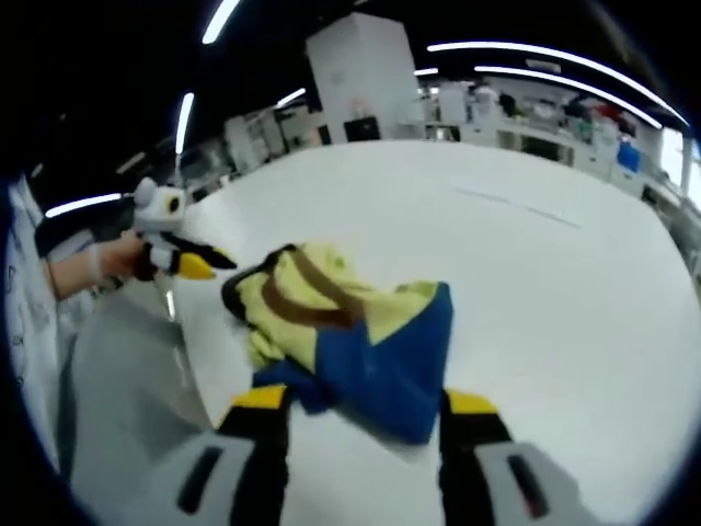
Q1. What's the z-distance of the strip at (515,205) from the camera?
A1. 0.360 m

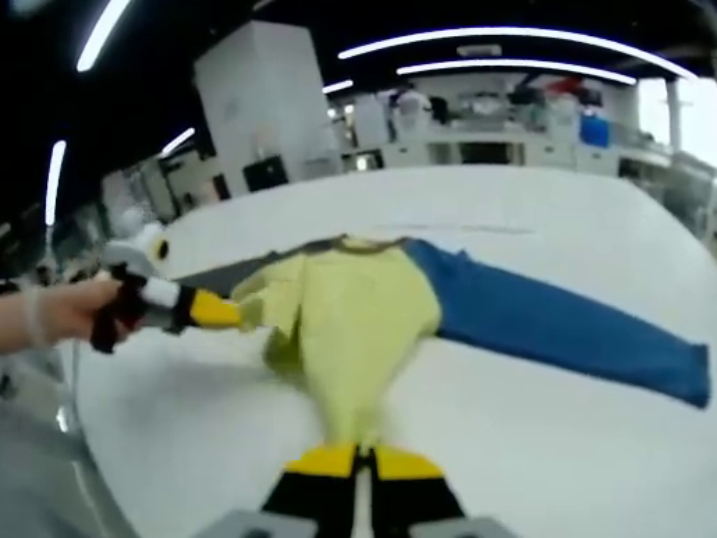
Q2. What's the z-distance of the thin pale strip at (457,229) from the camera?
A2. 0.477 m

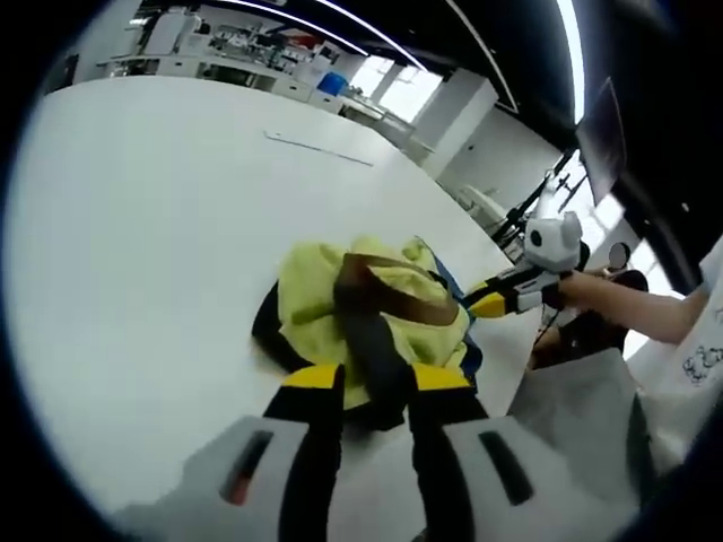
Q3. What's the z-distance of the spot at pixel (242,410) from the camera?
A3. 0.105 m

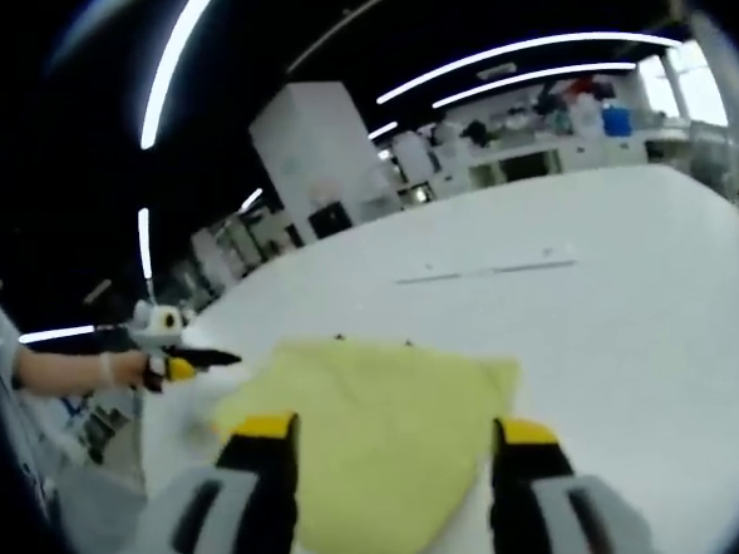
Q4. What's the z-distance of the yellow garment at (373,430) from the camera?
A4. 0.197 m

